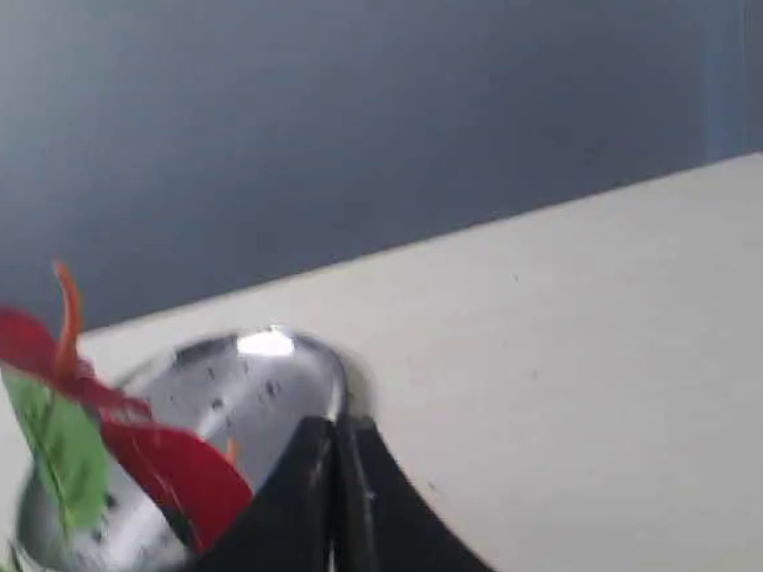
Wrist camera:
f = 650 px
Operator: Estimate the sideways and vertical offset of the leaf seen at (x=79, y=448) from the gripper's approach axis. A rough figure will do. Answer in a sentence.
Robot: Aligning the claw with the leaf seen at (x=79, y=448) in the tool frame takes 0.13 m left and 0.13 m down.
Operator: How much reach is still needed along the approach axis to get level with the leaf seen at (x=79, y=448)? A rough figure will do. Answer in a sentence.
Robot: The approach depth from the fingertips to the leaf seen at (x=79, y=448) is about 0.19 m.
